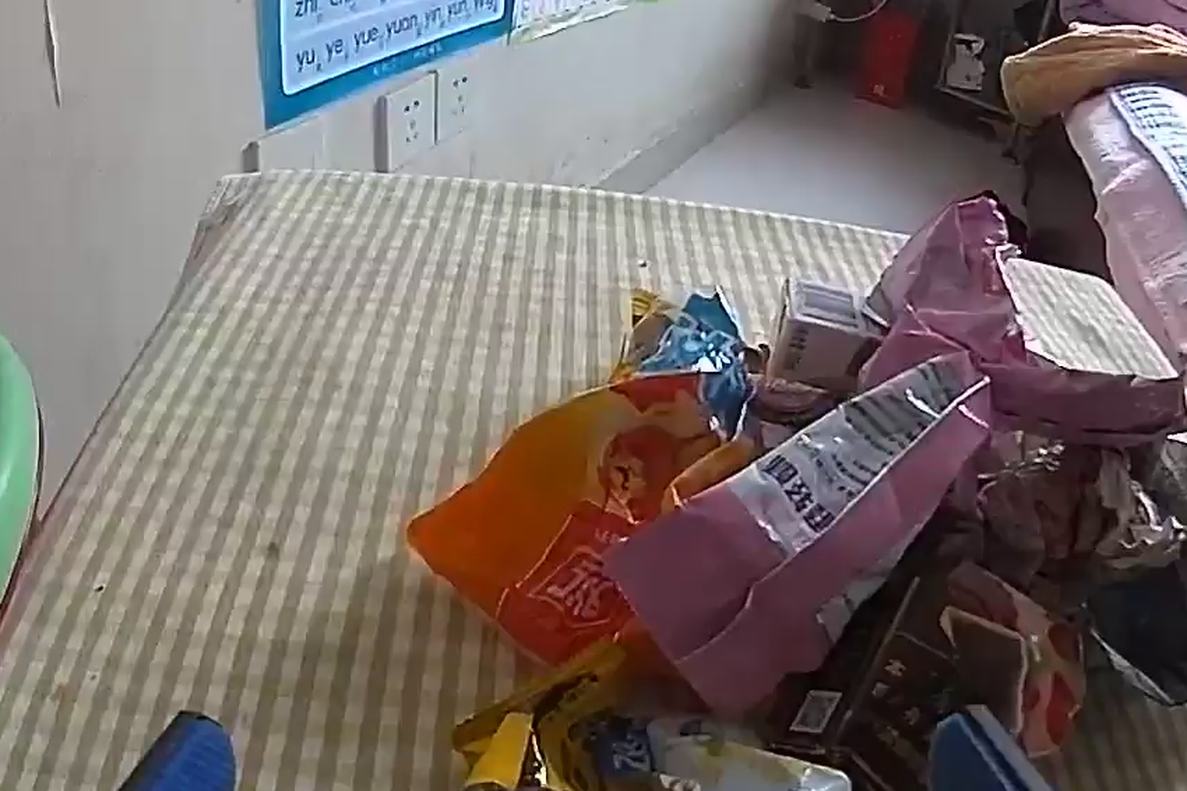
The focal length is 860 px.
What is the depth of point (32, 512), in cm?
23.9
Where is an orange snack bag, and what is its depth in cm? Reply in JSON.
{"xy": [524, 540], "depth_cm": 25.2}
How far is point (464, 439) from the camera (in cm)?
31.2
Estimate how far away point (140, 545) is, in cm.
25.6
